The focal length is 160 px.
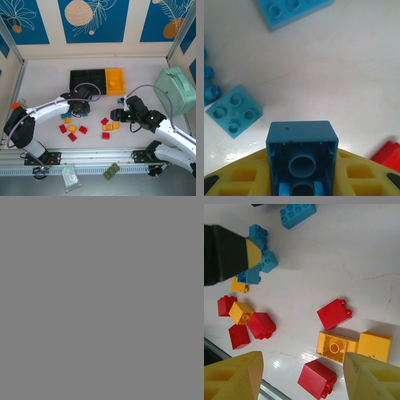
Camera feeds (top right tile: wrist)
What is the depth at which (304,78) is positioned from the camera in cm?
15.5

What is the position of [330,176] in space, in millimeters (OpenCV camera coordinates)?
(11, 31, 62)

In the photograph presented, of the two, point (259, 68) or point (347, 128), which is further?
point (347, 128)

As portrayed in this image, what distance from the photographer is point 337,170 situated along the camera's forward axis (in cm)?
6.9

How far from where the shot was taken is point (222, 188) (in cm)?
5.5

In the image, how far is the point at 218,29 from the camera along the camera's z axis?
132 millimetres

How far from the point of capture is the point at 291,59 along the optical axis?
0.490 feet

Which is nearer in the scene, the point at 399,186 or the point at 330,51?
the point at 399,186

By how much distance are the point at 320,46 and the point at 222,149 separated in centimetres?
13.5

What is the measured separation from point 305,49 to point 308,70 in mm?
20

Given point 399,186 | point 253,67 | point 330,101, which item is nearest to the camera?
point 399,186

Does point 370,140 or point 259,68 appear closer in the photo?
point 259,68

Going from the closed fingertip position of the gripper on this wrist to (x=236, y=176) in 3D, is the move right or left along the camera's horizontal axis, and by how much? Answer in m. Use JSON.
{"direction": "left", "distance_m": 0.027}

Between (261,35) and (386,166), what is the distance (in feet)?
0.61

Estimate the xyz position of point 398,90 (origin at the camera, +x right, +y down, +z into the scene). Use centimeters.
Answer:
(10.8, -0.8, 18.1)

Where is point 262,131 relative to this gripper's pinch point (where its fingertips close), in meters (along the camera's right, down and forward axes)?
(-0.038, -0.002, 0.060)

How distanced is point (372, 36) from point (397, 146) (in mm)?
121

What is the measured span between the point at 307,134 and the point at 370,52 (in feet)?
0.43

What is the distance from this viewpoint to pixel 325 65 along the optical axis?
15.8cm

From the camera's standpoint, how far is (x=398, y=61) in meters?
0.17

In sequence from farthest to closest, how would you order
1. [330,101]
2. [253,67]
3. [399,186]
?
[330,101] → [253,67] → [399,186]

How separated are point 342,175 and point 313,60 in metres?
0.11

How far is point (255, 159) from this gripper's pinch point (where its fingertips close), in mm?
28

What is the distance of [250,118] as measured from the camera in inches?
5.13

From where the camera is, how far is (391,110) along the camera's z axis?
18.3 centimetres

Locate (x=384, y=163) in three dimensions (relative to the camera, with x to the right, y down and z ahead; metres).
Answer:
(0.089, 0.070, 0.173)

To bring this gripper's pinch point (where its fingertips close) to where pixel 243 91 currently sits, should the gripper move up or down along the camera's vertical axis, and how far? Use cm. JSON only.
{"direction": "up", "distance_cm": 4.0}
